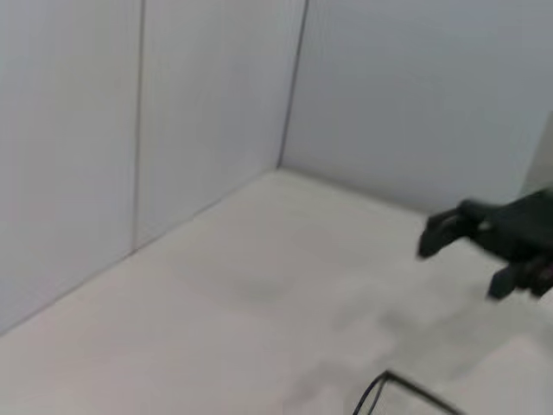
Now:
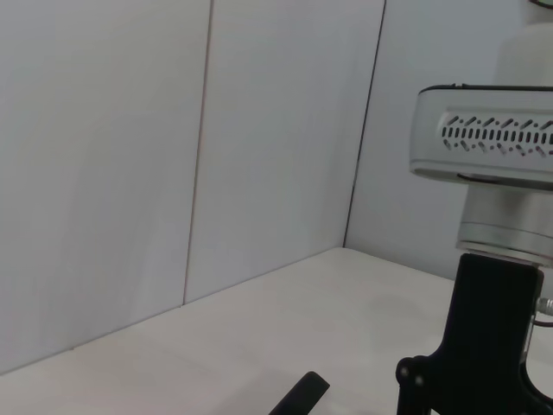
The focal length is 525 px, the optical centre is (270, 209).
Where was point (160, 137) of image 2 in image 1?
[92, 115]
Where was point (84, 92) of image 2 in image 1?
[12, 88]
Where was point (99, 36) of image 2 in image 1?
[24, 28]
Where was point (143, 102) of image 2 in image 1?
[74, 84]
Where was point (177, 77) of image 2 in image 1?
[107, 51]
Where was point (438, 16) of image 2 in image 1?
out of view
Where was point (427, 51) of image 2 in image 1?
out of view
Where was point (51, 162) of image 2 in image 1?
out of view
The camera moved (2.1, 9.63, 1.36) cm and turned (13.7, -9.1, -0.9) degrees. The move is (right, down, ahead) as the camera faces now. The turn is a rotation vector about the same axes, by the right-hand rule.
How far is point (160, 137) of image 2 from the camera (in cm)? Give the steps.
In image 1: (92, 115)
Lens distortion: small
Corrected for the turn = (92, 115) rotated by (-13.7, 9.1, 0.9) degrees = (183, 241)
Disparity in y = 241 − 137 = 104 px
Pixels from centre = 241 − 209 = 32 px
Depth = (focal length × move down − pixels from centre × move ahead) / disparity = (525 × 9.63 − 32 × 1.36) / 104 = (5055.75 − 43.52) / 104 = 5012.23 / 104 = 48.2 cm
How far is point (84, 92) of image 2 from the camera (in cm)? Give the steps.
In image 1: (12, 88)
Lens distortion: small
Corrected for the turn = (12, 88) rotated by (-13.7, 9.1, 0.9) degrees = (115, 216)
Disparity in y = 216 − 92 = 124 px
Pixels from centre = 216 − 209 = 7 px
Depth = (focal length × move down − pixels from centre × move ahead) / disparity = (525 × 9.63 − 7 × 1.36) / 124 = (5055.75 − 9.52) / 124 = 5046.23 / 124 = 40.7 cm
